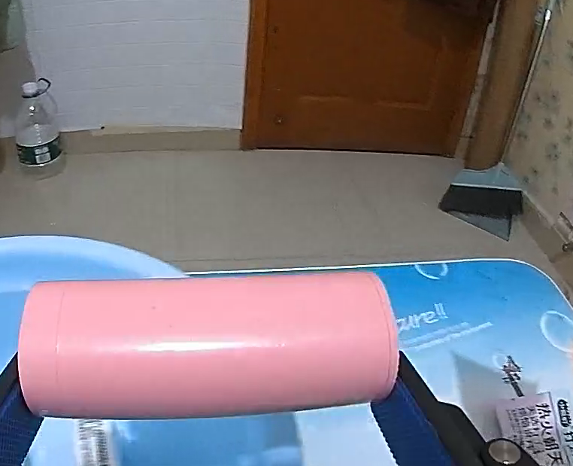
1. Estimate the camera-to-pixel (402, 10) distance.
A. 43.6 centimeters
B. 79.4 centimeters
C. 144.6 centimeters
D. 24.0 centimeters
C.
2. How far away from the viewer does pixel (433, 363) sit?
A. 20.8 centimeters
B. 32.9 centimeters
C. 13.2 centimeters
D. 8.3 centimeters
B.
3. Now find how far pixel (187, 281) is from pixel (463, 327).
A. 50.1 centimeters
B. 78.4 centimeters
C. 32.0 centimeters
C.
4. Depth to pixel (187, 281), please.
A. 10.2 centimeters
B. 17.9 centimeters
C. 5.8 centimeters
A.
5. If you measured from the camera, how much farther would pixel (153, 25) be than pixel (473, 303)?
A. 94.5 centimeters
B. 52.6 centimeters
A.
